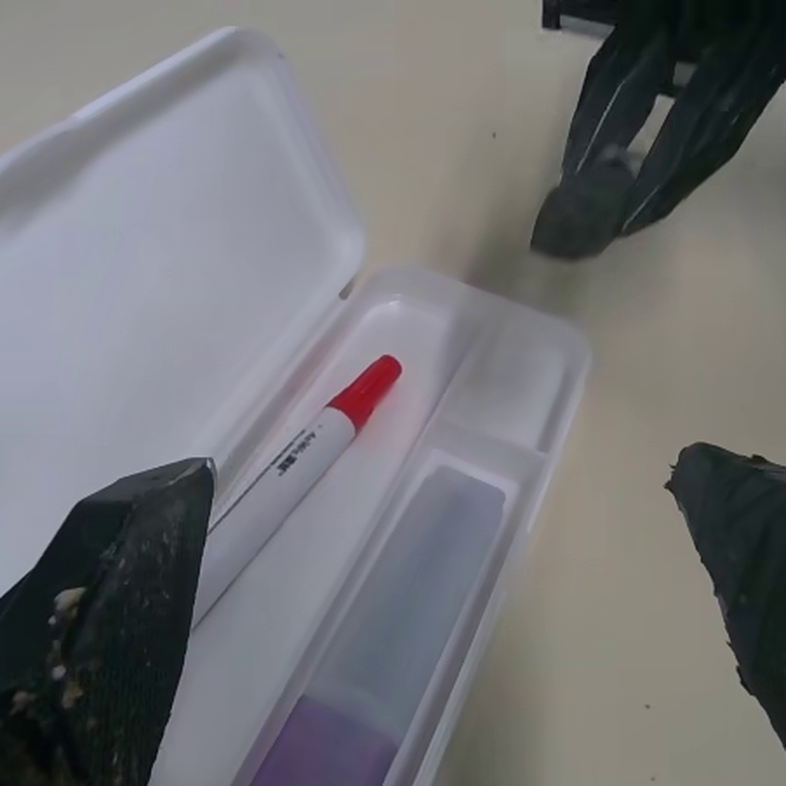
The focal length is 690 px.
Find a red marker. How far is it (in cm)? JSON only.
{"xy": [258, 513], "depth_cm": 19.8}
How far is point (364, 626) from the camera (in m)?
0.19
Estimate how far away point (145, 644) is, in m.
0.07
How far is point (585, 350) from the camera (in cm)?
25.4
